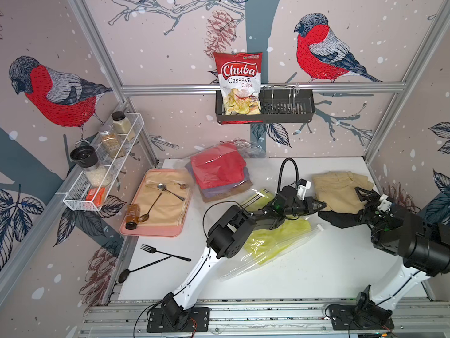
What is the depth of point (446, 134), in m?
0.77
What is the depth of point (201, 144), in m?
1.21
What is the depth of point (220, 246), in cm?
62.6
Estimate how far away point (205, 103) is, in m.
1.02
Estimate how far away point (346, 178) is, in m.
1.01
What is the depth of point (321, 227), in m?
0.91
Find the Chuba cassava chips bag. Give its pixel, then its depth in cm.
(240, 82), 83.8 cm
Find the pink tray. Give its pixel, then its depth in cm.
(160, 208), 103.2 cm
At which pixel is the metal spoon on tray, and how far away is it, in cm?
(163, 188), 109.6 cm
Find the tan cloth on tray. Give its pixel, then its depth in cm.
(164, 196), 107.8 cm
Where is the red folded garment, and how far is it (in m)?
(221, 165), 1.076 m
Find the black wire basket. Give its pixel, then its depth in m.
(280, 104), 1.094 m
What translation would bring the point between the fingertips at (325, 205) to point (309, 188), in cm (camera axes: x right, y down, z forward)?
-6.5, -7.0, 0.3
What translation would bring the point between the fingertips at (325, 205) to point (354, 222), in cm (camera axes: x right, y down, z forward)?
12.8, 7.3, 1.5
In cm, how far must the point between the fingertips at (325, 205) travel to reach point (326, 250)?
18.2
